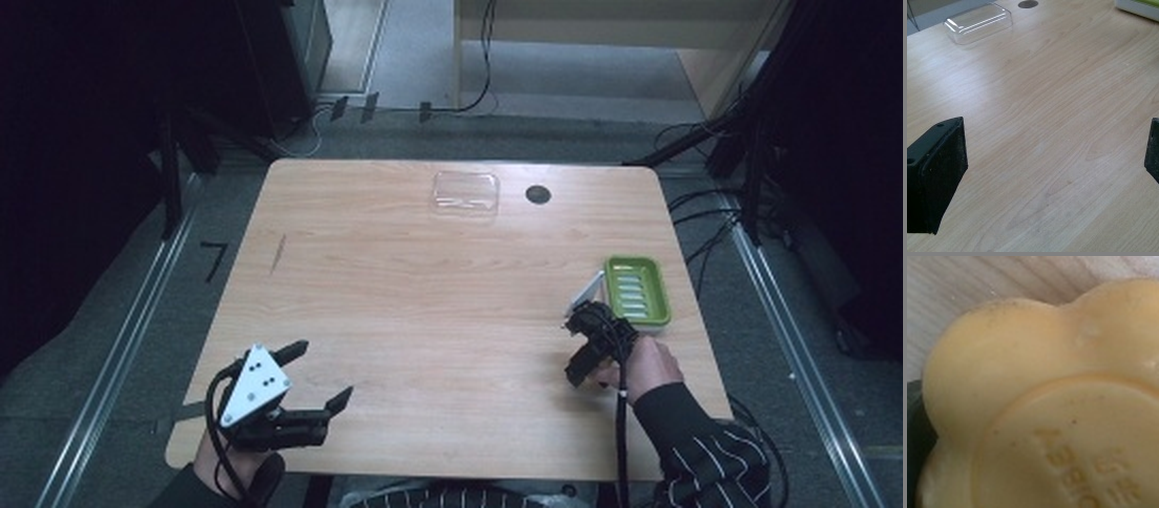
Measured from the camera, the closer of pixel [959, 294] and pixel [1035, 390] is pixel [1035, 390].
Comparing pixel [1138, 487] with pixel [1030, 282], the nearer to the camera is pixel [1138, 487].
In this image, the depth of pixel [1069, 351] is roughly 2.5 inches.
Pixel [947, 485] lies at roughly 2.7 inches from the camera.
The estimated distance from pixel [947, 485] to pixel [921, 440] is 0.6 inches.
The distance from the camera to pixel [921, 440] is 3.2 inches.
